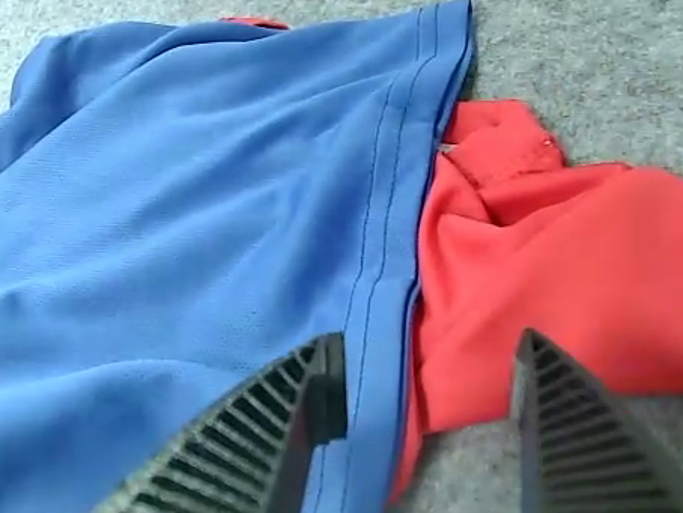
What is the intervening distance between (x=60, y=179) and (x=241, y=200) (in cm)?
6.7

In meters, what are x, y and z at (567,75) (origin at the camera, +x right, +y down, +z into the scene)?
(0.078, -0.062, 0.228)

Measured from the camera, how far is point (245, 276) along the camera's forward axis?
21.1 centimetres

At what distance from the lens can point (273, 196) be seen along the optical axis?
0.728 feet

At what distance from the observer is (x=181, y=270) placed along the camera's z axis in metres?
0.217

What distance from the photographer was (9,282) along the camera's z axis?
22.4 cm

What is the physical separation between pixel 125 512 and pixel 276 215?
0.139 metres

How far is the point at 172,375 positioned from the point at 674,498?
141 millimetres

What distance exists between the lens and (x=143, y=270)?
0.715 ft

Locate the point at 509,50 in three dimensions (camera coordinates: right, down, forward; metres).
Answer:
(0.060, -0.074, 0.239)

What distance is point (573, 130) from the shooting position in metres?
0.218

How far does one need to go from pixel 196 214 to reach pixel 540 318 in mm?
116

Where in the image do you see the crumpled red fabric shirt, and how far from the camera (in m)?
(594, 267), 0.169 m

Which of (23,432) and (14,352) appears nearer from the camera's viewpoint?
(23,432)

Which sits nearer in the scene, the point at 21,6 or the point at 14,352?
the point at 14,352

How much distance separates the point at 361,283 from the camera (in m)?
0.201

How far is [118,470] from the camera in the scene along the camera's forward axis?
0.625ft

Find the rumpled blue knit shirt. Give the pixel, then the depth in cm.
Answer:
(160, 221), 22.5 cm

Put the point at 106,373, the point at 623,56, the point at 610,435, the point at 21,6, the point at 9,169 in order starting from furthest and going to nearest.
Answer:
the point at 21,6 > the point at 9,169 > the point at 623,56 > the point at 106,373 > the point at 610,435
